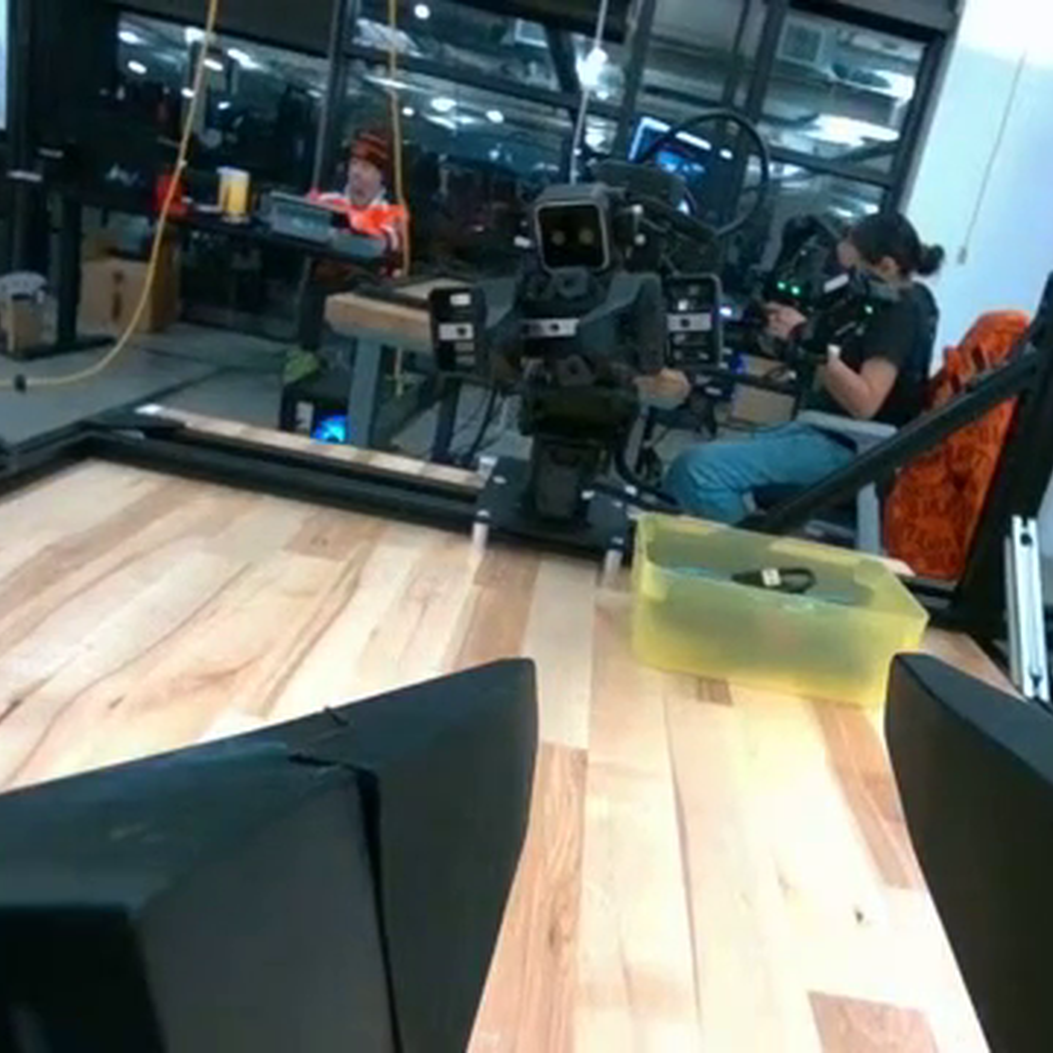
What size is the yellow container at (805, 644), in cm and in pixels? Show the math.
True span ~ 18.6 cm
Edges: (636, 586), (920, 640)
Apparent span = sqrt((920 - 636)**2 + (640 - 586)**2) = 289 px
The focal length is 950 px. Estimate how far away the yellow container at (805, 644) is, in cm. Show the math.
Depth = focal length * true span / apparent span = 950 * 18.6 / 289 = 61.1 cm
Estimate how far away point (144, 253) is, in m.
4.50
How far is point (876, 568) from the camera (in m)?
0.70
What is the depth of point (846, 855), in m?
0.45
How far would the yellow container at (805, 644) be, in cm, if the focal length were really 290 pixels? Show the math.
Depth = focal length * true span / apparent span = 290 * 18.6 / 289 = 18.7 cm
